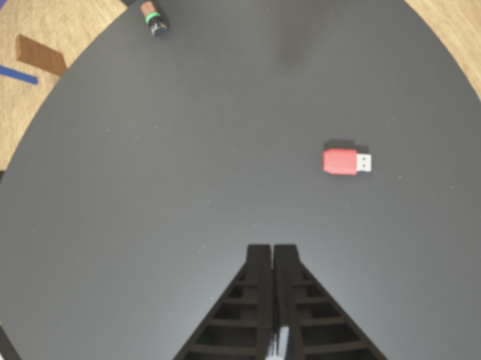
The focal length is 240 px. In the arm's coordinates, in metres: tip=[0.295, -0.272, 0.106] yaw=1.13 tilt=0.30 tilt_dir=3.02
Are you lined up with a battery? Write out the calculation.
Battery: pixel (153, 20)
Where the gripper would land: (279, 219)
Gap right in the image ≈ -0.113 m
Gap up in the image ≈ 0.188 m
Image right, in the arm's axes = (cos(yaw), sin(yaw)) = (cos(1.13), sin(1.13)) = (0.427, 0.904)
Image up, in the arm's axes = (-sin(yaw), cos(yaw)) = (-0.904, 0.427)
Move = gap right × image right + gap up × image up = -0.113 × (0.427, 0.904) + 0.188 × (-0.904, 0.427) = (-0.218, -0.022) m
Target = tip + move = (0.295, -0.272) + (-0.218, -0.022) = (0.077, -0.294) m
Length of the move = √((-0.218)² + (-0.022)²) = 0.219 m
Lined up (within 0.02 m)? 0.219 ≥ 0.02, so no
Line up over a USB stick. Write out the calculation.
USB stick: pixel (345, 161)
Where the gripper would land: (279, 219)
Gap right in the image ≈ 0.048 m
Gap up in the image ≈ 0.044 m
Image right, in the arm's axes = (cos(yaw), sin(yaw)) = (cos(1.13), sin(1.13)) = (0.427, 0.904)
Image up, in the arm's axes = (-sin(yaw), cos(yaw)) = (-0.904, 0.427)
Move = gap right × image right + gap up × image up = 0.048 × (0.427, 0.904) + 0.044 × (-0.904, 0.427) = (-0.019, 0.062) m
Target = tip + move = (0.295, -0.272) + (-0.019, 0.062) = (0.276, -0.210) m
Length of the move = √((-0.019)² + 0.062²) = 0.065 m
Already lined up (within 0.02 m)? 0.065 ≥ 0.02, so no
